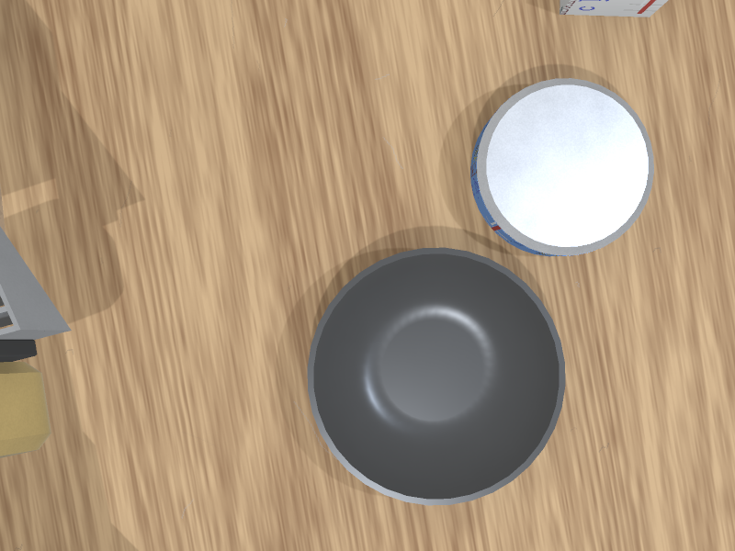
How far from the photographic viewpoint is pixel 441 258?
1.423 feet

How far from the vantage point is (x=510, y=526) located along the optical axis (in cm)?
46.1

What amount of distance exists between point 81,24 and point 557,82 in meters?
0.242

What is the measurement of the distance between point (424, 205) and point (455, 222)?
1.8 cm

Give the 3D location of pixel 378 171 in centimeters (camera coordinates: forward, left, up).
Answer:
(45.9, -0.6, 5.4)

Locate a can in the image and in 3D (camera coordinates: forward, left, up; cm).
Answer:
(562, 168), at (42.4, -9.3, 5.1)

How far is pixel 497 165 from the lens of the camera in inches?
16.71

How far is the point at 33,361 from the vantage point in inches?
18.12

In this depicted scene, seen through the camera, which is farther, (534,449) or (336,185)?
(336,185)

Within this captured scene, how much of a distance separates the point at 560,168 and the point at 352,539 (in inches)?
8.45

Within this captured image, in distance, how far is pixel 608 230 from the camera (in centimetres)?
42.5

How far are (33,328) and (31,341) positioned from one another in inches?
0.85

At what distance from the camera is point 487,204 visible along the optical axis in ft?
1.403

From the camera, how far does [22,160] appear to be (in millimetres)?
459

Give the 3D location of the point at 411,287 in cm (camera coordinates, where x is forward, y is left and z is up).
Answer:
(44.9, -2.2, -0.6)

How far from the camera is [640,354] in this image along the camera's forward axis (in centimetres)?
46.0

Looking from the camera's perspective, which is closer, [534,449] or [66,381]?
[534,449]
